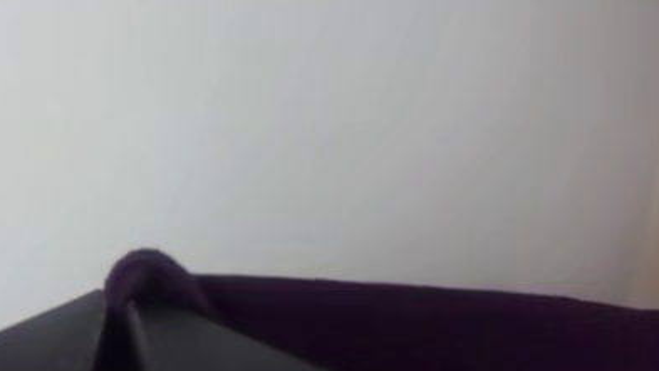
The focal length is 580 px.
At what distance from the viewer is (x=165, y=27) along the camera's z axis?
0.380 meters

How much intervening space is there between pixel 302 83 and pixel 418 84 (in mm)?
104

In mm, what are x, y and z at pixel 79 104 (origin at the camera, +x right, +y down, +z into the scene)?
(-169, -55, 365)

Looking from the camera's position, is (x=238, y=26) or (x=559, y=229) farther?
(x=559, y=229)

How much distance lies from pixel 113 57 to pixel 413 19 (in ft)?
0.796

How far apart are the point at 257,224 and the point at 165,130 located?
0.328ft

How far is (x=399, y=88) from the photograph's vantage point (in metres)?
0.466

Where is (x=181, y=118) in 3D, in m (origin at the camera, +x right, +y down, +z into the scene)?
(-0.103, -0.047, 0.396)

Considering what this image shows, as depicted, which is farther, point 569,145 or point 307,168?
point 569,145

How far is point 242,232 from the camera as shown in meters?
0.430

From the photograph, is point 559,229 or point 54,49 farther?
point 559,229

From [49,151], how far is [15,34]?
0.282 ft

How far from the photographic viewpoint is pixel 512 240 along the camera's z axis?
54.9 cm

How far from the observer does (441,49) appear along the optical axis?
1.567 ft

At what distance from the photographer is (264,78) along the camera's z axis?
41.7 centimetres

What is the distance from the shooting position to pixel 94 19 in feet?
1.176

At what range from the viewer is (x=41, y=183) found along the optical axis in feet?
1.191

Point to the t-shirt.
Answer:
(421,344)
